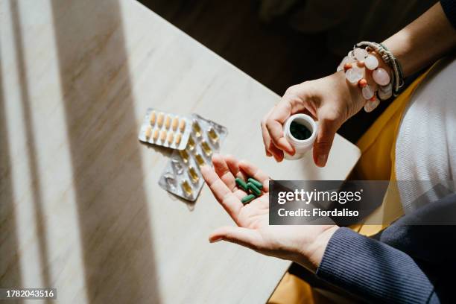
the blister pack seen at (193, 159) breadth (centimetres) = 5
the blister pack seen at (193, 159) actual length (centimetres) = 11
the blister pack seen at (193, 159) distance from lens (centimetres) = 75
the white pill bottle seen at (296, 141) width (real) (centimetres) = 4
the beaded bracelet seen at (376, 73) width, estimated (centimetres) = 6
